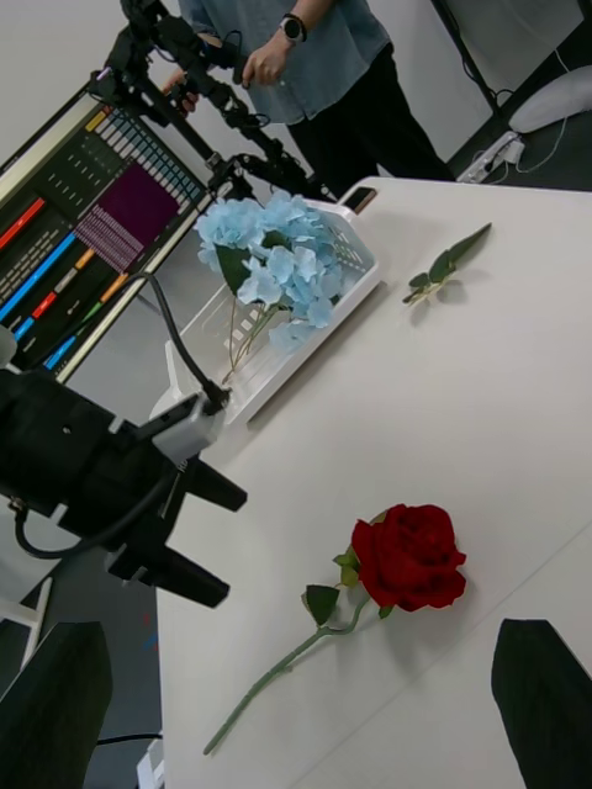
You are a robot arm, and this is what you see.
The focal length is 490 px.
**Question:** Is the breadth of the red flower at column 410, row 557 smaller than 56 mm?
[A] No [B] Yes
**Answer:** A

